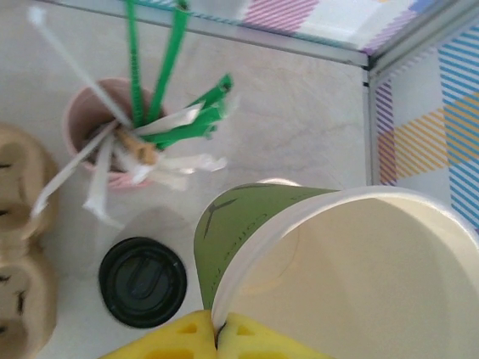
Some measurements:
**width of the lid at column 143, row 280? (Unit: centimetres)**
Around 9.3 centimetres

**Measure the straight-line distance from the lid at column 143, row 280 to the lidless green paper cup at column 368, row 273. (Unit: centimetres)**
Around 27.0 centimetres

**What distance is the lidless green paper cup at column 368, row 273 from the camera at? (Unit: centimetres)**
Around 13.9 centimetres

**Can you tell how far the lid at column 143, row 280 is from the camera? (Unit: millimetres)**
Around 365 millimetres

